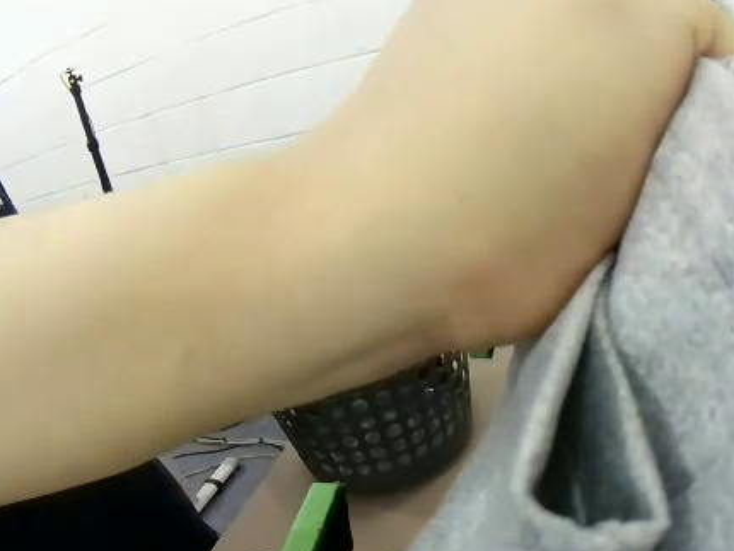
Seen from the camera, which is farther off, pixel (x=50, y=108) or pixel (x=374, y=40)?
pixel (x=50, y=108)
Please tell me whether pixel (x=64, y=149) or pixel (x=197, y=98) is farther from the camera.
pixel (x=64, y=149)
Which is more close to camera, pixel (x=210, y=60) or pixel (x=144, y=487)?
pixel (x=144, y=487)
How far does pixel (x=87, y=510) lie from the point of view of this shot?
about 51 cm
